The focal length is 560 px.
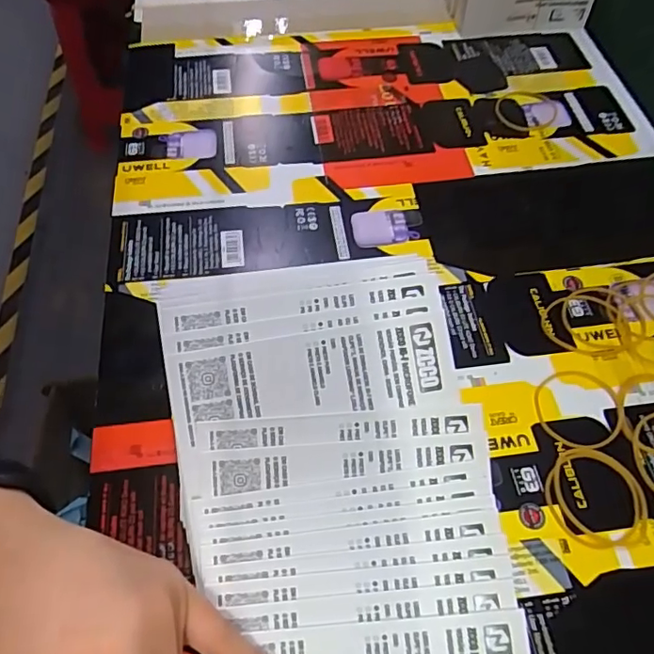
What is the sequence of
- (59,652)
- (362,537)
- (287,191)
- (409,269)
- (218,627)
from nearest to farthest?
(59,652)
(218,627)
(362,537)
(409,269)
(287,191)

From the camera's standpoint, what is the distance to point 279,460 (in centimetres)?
22.9

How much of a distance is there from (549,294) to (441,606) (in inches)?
8.03

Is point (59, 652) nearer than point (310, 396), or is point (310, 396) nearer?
point (59, 652)

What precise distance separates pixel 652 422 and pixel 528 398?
0.207ft

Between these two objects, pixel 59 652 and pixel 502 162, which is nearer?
pixel 59 652

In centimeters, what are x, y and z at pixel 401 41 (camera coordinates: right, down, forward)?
(6.5, -25.0, 49.0)

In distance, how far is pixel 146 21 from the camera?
1.689 feet

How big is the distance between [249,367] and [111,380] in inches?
4.84

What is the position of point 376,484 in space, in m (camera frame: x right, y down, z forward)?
(0.020, 0.065, 0.230)

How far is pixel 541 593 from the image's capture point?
0.835ft

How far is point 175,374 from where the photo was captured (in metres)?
0.232

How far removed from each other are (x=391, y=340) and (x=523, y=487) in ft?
0.362

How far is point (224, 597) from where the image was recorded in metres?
0.215

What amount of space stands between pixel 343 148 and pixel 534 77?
0.178m

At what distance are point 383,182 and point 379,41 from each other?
17.1 cm

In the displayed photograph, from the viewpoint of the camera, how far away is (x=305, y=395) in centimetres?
23.4

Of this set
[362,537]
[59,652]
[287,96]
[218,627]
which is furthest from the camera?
[287,96]

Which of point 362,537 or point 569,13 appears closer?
point 362,537

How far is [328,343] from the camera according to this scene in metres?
0.236

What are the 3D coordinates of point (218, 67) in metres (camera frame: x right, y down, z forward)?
(-0.092, -0.221, 0.472)

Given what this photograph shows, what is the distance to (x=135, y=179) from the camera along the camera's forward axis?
0.397m

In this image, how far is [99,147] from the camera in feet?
6.078
